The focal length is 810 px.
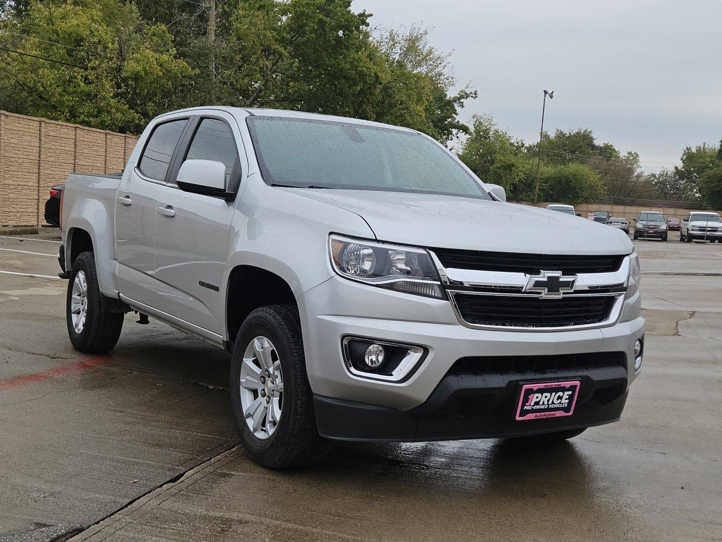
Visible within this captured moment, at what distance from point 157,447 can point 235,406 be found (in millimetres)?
483

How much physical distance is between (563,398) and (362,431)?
931mm

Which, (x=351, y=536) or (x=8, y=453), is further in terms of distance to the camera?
(x=8, y=453)

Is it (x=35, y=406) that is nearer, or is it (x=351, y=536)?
(x=351, y=536)

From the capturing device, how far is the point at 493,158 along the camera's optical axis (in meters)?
67.6

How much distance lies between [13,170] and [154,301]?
17.5m

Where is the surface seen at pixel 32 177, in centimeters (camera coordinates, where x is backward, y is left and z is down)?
(-2169, 883, -250)

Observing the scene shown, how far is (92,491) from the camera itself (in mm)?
3580

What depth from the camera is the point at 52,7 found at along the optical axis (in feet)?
106

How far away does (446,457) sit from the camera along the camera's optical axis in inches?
173

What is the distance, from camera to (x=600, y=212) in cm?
5466

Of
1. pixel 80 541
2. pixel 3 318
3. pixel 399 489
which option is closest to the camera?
pixel 80 541

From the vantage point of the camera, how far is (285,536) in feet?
10.5

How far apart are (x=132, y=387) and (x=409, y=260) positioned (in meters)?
2.91

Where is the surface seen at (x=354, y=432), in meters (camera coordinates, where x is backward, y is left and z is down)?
(-3.54, 0.03, 0.71)

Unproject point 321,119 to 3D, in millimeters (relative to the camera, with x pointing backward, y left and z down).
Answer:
(-5230, 253, -984)

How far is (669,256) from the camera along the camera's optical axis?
85.7ft

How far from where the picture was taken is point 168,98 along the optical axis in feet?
112

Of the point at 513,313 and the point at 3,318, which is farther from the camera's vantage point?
the point at 3,318

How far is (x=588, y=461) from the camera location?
4.42 meters

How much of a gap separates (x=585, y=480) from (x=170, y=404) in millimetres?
2606

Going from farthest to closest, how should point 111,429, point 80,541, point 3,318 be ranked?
1. point 3,318
2. point 111,429
3. point 80,541

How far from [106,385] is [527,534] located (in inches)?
130
